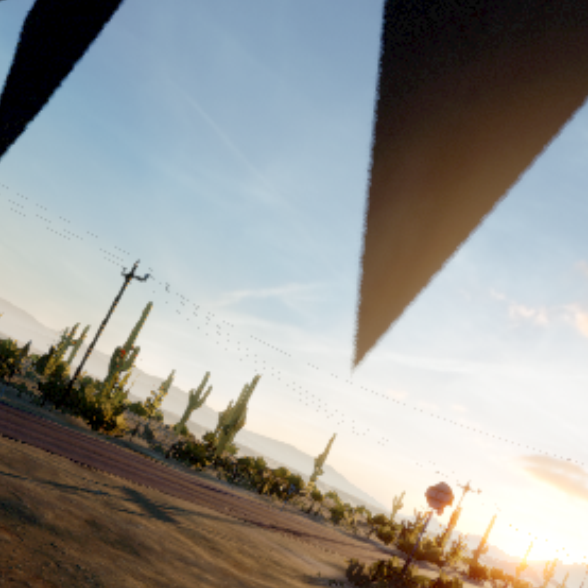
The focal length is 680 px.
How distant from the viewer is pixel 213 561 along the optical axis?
15.2 metres

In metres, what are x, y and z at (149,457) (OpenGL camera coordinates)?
(-7.03, -8.25, -33.34)

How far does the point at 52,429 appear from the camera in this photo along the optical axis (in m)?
25.2

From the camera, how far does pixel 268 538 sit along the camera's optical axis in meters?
23.6

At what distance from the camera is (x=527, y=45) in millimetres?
290

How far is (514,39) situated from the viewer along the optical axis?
0.30 m

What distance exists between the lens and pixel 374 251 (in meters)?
0.28

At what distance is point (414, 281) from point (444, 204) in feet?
0.11

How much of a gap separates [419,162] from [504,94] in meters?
0.04

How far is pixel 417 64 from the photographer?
0.33 metres

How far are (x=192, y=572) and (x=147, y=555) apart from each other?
988 mm

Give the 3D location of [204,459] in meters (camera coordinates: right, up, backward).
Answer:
(-5.04, -9.72, -38.59)

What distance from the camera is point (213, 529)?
64.8 ft

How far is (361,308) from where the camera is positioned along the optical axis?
27 centimetres

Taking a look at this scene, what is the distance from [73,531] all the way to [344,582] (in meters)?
11.9

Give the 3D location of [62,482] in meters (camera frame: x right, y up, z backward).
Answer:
(-5.48, -4.61, -16.20)
